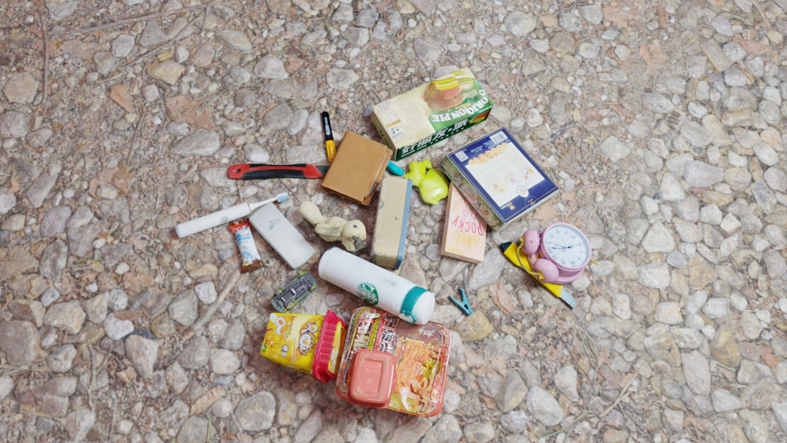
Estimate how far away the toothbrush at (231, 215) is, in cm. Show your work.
Edges: (175, 232), (288, 195)
True size parallel to the image plane ≈ 23.1 cm
Size in pixels = √((288 − 175)² + (232 − 195)²) = 119 px
Focal length ≈ 560 px
Distance from the camera = focal length × true size ÷ size in pixels = 560 × 23.1 ÷ 119 = 108.7 cm
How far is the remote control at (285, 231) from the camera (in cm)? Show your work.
Edges: (257, 208), (306, 262)
True size parallel to the image plane ≈ 14.0 cm
Size in pixels = √((306 − 257)² + (262 − 208)²) = 73 px
Distance from the camera = focal length × true size ÷ size in pixels = 560 × 14.0 ÷ 73 = 107.4 cm
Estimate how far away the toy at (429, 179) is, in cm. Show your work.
Edges: (412, 161), (440, 200)
True size parallel to the image plane ≈ 9.9 cm
Size in pixels = √((440 − 412)² + (200 − 161)²) = 48 px
Distance from the camera = focal length × true size ÷ size in pixels = 560 × 9.9 ÷ 48 = 115.5 cm
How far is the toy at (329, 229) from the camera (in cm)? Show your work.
Edges: (299, 212), (366, 238)
True size parallel to the image plane ≈ 13.6 cm
Size in pixels = √((366 − 299)² + (238 − 212)²) = 72 px
Distance from the camera = focal length × true size ÷ size in pixels = 560 × 13.6 ÷ 72 = 105.8 cm
